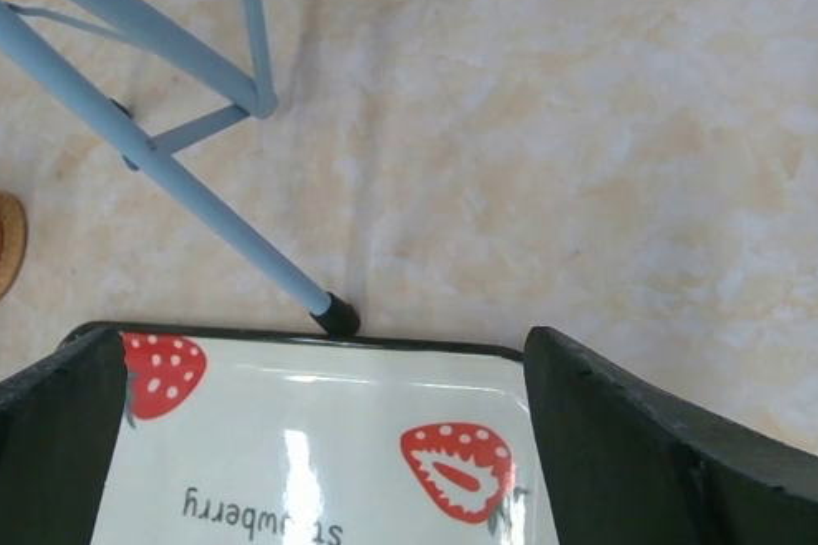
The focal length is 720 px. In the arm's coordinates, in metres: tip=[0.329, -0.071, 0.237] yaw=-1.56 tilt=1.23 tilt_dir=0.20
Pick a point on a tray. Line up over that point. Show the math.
Tray: at (371, 414)
Spot straight below the gripper: (556, 417)
Error right in the picture ≈ -0.096 m
Error up in the picture ≈ 0.004 m
Picture right, in the arm's axes = (cos(yaw), sin(yaw)) = (cos(-1.56), sin(-1.56)) = (0.011, -1.000)
Picture up, in the arm's axes = (-sin(yaw), cos(yaw)) = (1.000, 0.011)
Move = error right * picture right + error up * picture up = -0.096 * (0.011, -1.000) + 0.004 * (1.000, 0.011) = (0.003, 0.096) m
New position = tip + move = (0.329, -0.071) + (0.003, 0.096) = (0.332, 0.025) m
Distance to move = sqrt(0.003^2 + 0.096^2) = 0.096 m
Lined up to begin with (within 0.02 m)? 0.096 >= 0.02, so no
